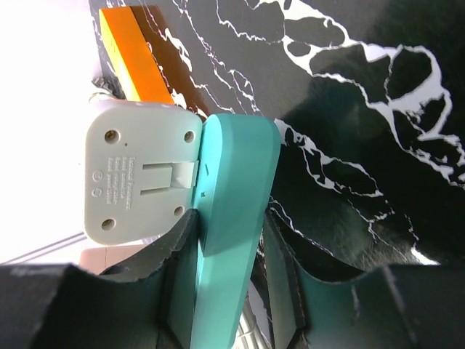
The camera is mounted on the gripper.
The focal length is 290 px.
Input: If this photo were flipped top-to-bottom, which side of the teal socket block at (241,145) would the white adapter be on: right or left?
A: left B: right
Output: A
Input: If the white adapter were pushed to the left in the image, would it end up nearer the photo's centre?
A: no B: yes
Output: A
